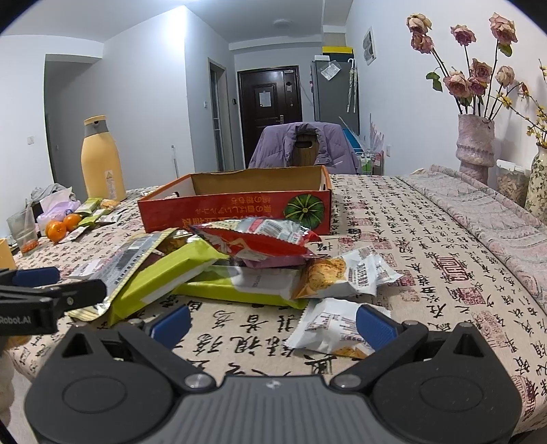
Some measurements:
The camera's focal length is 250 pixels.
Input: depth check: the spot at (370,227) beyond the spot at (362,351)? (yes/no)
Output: Yes.
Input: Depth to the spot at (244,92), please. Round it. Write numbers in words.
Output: Four hundred eighteen centimetres.
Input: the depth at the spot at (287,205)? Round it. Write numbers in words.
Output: Thirty-six centimetres.
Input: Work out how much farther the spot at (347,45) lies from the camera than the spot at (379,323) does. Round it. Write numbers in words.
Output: Two hundred fifty-one centimetres.
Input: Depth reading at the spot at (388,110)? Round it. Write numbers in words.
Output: One hundred sixty-one centimetres.
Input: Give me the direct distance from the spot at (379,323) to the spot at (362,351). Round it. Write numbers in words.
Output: Eight centimetres.
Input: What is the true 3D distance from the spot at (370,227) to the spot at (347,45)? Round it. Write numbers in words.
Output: Three hundred sixty-six centimetres.
